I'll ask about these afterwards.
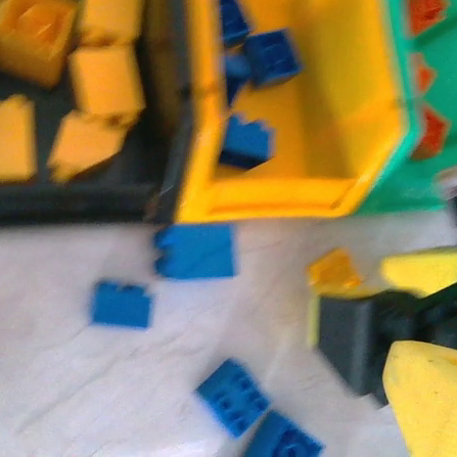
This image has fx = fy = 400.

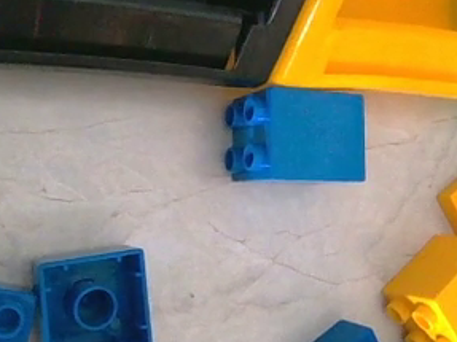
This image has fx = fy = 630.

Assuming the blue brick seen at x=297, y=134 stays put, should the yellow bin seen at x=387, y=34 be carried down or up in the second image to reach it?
down
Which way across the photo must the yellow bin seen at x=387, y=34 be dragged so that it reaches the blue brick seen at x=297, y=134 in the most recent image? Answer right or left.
left
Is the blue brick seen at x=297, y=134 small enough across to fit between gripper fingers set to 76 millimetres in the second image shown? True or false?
true
